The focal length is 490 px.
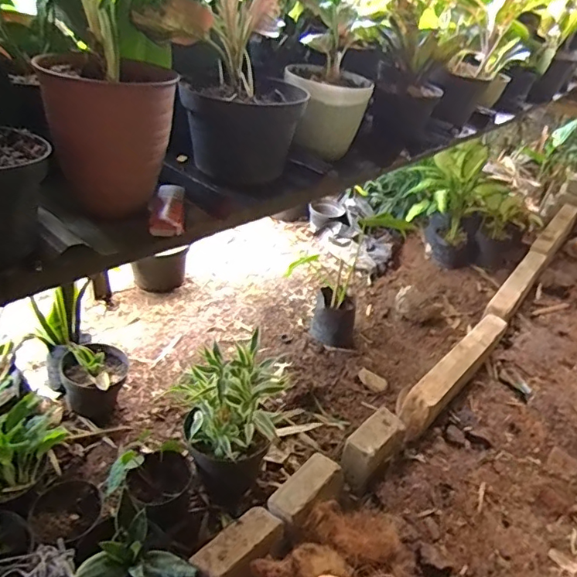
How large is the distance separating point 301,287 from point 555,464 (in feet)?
3.41

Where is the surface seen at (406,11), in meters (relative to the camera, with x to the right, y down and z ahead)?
(0.322, -0.757, 1.339)

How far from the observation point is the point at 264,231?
7.525 ft

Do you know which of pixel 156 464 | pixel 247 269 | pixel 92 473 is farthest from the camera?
pixel 247 269

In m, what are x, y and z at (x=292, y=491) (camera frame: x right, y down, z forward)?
(0.009, 0.437, 1.056)

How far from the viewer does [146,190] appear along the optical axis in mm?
705

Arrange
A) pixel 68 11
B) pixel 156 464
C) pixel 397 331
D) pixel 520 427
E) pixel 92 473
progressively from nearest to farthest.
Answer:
pixel 68 11, pixel 156 464, pixel 92 473, pixel 520 427, pixel 397 331

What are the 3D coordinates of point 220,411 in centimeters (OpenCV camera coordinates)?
(-15.4, 27.9, 111.6)

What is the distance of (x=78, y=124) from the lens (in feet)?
1.89

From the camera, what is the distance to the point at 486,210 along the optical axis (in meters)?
2.17

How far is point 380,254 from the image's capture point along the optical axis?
7.149 feet

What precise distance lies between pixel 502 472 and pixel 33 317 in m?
1.29

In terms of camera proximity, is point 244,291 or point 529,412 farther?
point 244,291

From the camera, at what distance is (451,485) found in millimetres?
1243

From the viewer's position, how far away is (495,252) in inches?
87.43

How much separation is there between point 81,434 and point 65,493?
22.8 cm

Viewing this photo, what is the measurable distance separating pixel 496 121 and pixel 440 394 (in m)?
0.85

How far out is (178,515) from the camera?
1.10m

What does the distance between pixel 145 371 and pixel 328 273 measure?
34.16 inches

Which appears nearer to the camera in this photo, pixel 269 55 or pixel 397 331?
pixel 269 55

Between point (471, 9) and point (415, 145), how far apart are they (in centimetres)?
40.4

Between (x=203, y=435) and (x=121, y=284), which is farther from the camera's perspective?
(x=121, y=284)

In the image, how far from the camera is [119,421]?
4.363 feet
